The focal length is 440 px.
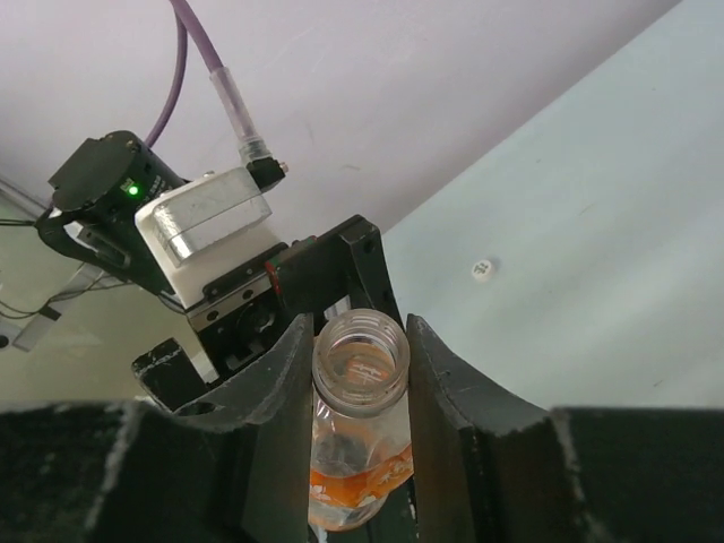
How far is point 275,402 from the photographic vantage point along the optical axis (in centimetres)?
8.1

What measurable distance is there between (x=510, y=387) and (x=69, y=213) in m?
0.43

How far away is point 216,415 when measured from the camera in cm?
6.9

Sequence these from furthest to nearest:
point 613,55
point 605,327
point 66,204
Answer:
point 613,55, point 605,327, point 66,204

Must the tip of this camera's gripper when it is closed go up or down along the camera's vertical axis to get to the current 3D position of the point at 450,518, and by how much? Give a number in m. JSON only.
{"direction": "down", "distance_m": 0.025}

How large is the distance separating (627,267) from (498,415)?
0.48 meters

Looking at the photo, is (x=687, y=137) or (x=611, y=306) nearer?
(x=611, y=306)

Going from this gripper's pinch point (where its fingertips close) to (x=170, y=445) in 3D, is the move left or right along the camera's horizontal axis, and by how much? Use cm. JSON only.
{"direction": "left", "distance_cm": 1.9}

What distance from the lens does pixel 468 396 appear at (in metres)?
0.08

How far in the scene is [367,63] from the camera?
2.267 feet

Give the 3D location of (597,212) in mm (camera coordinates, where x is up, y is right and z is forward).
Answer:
(76, 282, 538)

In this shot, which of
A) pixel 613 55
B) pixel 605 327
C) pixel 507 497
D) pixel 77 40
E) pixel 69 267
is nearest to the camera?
pixel 507 497

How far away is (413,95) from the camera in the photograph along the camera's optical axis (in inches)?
28.85

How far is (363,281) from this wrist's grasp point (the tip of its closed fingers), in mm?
100

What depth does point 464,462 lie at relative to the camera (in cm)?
6.2

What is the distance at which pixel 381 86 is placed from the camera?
0.71 m

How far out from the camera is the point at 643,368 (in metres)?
0.40

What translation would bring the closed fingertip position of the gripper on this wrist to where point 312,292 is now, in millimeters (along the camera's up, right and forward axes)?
(7, -29, 100)

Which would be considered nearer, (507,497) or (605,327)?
(507,497)

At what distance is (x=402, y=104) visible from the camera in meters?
0.74

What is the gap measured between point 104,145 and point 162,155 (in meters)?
0.52

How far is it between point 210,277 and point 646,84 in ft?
2.19

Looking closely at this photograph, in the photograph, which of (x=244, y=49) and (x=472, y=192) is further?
(x=472, y=192)

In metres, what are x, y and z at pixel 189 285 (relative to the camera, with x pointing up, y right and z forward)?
(-0.006, -0.086, 0.215)

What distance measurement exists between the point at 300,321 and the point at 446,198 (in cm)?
65.8

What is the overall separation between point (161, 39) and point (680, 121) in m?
0.70

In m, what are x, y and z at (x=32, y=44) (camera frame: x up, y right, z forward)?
(0.313, -0.456, 0.598)
